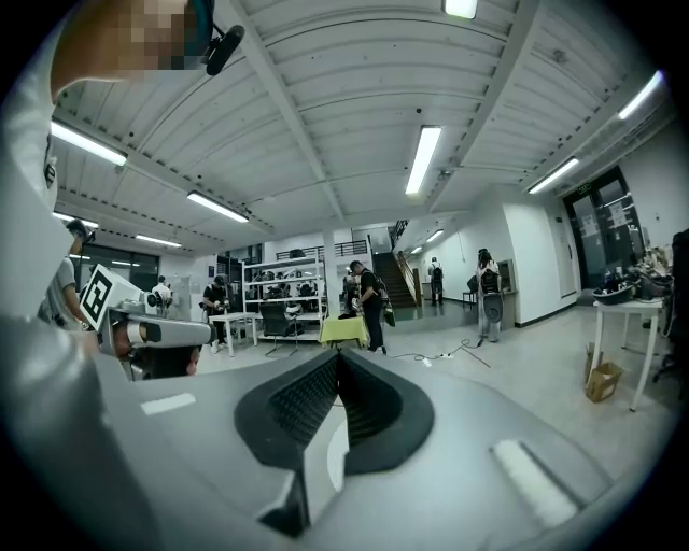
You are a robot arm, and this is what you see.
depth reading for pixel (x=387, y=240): 4.54 metres.
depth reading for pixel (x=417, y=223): 4.37 metres.
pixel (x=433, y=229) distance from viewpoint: 4.39 metres.
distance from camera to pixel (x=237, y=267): 4.96 metres.
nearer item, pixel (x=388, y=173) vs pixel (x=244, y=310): Pixel (x=388, y=173).
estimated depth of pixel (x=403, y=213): 3.70 metres.
